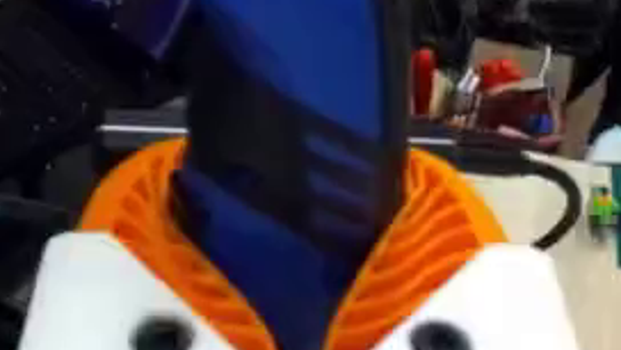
- Which object lies further away from the lens, pixel (555, 12) or pixel (352, 186)?
= pixel (555, 12)
- How far into the scene is pixel (377, 106), counting from the camera (centimetres)? Digits only.
= 15.3
- quick q: pixel (345, 69) farther from cam than pixel (494, 67)?
= no
- How far from the camera would you say pixel (339, 348) is (centimetres)? Digits only.
= 14.1
- How far away does pixel (288, 78) sit from the point where this was shot (centimetres)? Digits only.
= 15.3
